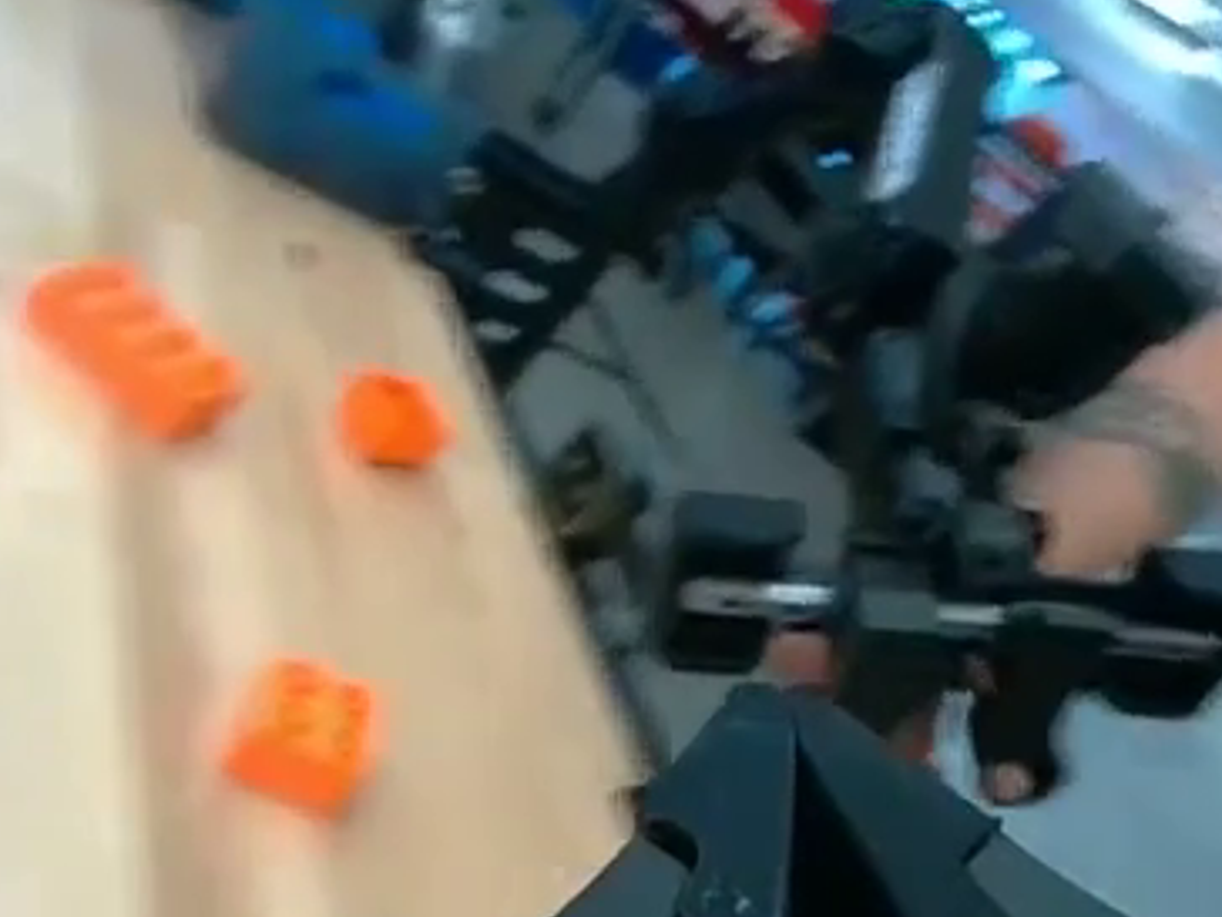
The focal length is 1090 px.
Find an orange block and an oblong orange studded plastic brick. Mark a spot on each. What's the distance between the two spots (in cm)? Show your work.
Orange block: pixel (303, 740), depth ~ 28.9 cm
Oblong orange studded plastic brick: pixel (102, 317), depth ~ 36.1 cm
Gap in the image plane ~ 16.0 cm
Depth gap = 36.1 - 28.9 = 7.2 cm
Total distance = sqrt(gap in the image plane**2 + depth gap**2) = sqrt(16.0**2 + 7.2**2) = 17.5 cm
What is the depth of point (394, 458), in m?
0.45
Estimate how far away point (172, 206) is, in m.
0.48
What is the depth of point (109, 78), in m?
0.53
